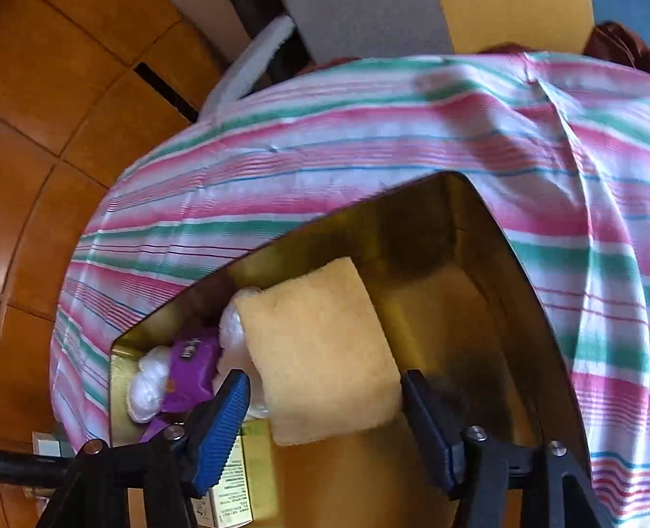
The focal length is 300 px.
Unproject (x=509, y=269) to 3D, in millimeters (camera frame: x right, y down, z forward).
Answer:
(71, 0, 97)

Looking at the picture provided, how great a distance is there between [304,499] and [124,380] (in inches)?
6.66

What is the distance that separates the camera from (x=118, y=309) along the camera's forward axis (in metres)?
0.303

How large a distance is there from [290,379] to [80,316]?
1.584 ft

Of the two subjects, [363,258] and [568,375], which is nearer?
[568,375]

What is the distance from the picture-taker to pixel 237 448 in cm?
15.2

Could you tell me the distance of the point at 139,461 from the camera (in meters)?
0.056

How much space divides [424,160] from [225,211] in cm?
17.9

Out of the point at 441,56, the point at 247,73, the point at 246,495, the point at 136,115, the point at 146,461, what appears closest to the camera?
the point at 146,461

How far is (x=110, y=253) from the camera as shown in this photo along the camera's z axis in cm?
38.2

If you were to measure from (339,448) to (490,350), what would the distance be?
0.094m

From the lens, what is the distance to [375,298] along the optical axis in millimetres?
161

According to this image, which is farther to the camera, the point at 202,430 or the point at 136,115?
the point at 136,115

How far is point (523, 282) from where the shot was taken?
0.087 m

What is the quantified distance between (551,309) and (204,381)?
0.200 meters

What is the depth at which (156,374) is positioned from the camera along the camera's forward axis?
0.595ft

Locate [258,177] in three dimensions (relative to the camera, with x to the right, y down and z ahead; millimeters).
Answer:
(-61, -80, 257)

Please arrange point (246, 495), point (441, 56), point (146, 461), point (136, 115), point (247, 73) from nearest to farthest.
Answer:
1. point (146, 461)
2. point (246, 495)
3. point (441, 56)
4. point (247, 73)
5. point (136, 115)

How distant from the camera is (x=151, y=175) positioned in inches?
15.84

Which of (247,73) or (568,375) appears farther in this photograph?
(247,73)

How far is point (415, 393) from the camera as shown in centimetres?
9.2

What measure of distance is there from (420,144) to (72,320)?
0.603 meters

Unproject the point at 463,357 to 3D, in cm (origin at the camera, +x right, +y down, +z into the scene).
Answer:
(6.9, 4.5, 12.8)
